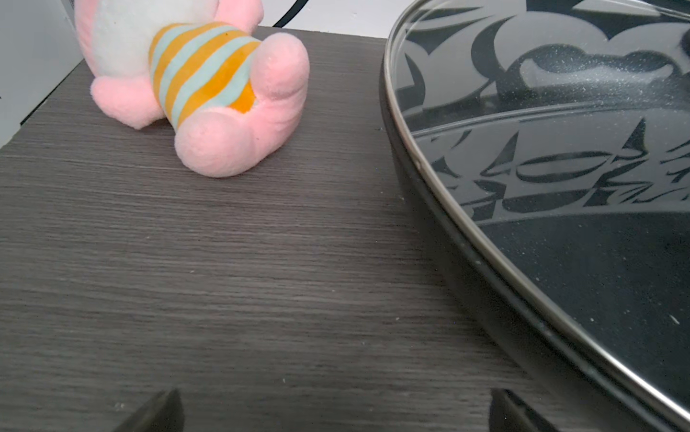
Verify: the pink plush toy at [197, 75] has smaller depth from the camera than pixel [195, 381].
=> Nope
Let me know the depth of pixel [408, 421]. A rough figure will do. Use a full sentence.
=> Pixel [408, 421] lies at roughly 14 centimeters from the camera.
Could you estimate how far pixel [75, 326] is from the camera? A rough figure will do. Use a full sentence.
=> In this image, the depth of pixel [75, 326] is roughly 15 centimeters.
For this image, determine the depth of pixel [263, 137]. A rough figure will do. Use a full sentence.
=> Pixel [263, 137] sits 20 centimeters from the camera.
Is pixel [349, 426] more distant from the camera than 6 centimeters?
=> Yep
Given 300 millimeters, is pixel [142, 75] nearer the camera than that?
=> Yep
